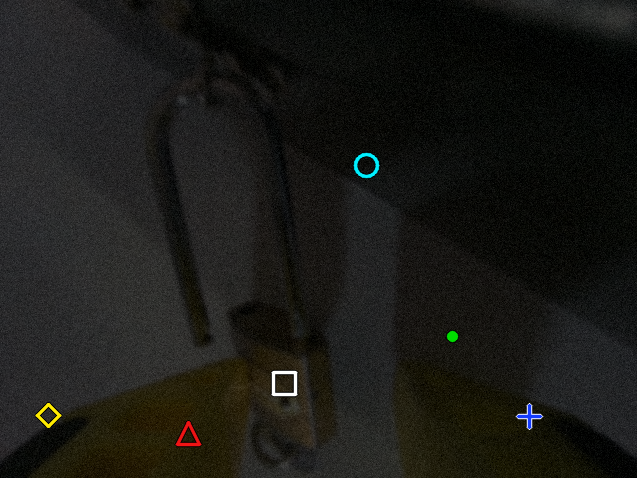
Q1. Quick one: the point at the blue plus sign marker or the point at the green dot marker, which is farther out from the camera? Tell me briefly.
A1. The point at the green dot marker.

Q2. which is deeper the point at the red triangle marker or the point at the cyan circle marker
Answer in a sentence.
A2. The point at the cyan circle marker is the farther one.

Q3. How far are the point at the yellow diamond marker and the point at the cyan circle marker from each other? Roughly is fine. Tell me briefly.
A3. Best guess: 14 cm.

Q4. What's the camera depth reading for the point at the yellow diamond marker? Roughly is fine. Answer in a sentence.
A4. I'd say 14 cm.

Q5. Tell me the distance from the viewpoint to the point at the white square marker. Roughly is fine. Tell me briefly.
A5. 8 cm, roughly.

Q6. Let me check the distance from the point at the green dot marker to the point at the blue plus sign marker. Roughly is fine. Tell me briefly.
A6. Just about 3 cm.

